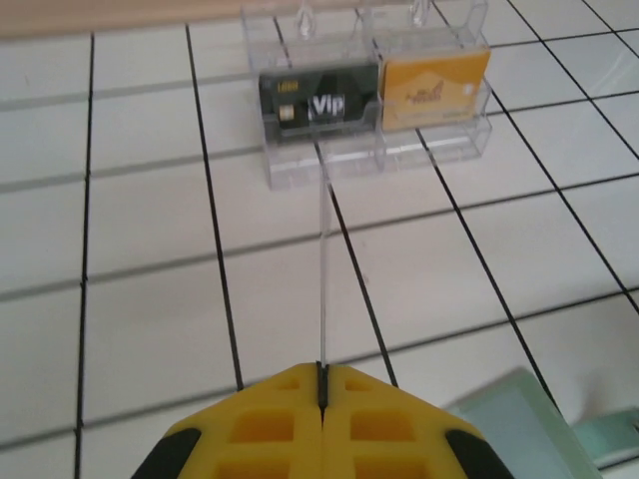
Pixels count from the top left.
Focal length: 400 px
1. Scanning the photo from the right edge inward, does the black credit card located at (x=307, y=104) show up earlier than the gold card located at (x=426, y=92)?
No.
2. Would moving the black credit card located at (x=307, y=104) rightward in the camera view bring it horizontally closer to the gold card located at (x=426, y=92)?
Yes.
